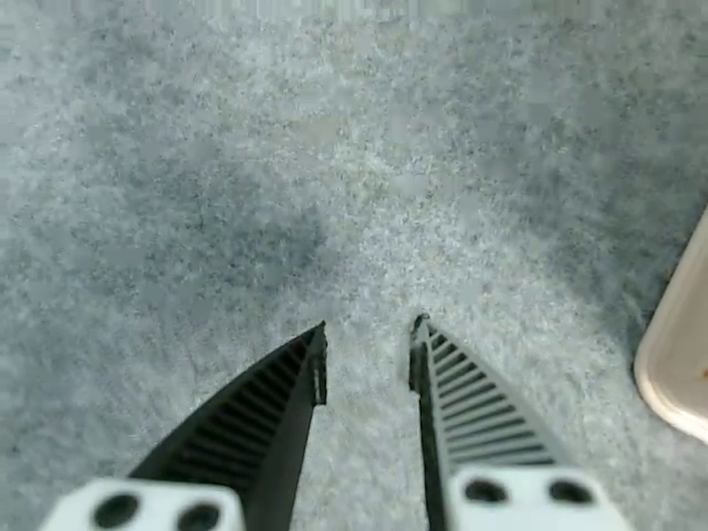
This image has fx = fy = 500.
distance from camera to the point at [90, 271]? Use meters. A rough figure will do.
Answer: Approximately 0.18 meters
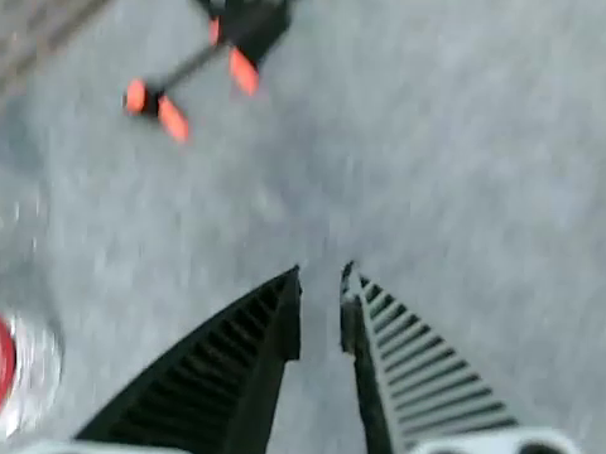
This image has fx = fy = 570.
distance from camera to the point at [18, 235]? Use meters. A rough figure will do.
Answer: Approximately 0.33 meters
